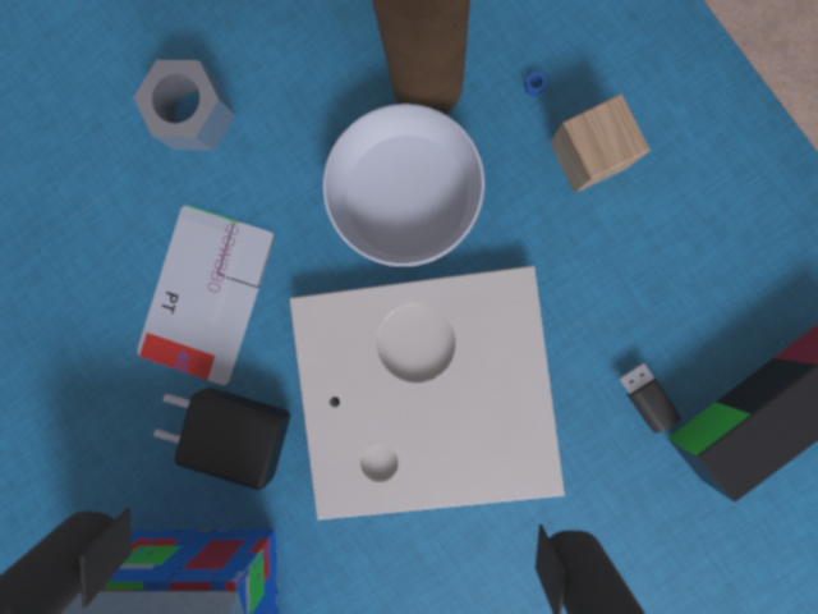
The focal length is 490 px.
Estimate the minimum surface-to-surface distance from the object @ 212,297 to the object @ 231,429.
about 0.3 cm

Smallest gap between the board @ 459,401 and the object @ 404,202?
about 0.9 cm

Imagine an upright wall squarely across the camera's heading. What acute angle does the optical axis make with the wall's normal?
about 86°

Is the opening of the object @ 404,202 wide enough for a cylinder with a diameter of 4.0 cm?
yes

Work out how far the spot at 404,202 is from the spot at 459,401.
about 10.4 cm

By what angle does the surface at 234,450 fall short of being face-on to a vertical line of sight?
about 0°

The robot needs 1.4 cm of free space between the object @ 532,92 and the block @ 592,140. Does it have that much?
yes

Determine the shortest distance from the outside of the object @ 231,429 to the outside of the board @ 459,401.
about 1.0 cm

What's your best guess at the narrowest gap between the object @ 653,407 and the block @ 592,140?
about 9.1 cm

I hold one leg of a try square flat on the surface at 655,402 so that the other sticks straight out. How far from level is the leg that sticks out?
about 90°

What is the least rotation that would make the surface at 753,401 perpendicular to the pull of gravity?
about 90°

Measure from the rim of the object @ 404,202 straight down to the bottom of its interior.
about 2.2 cm

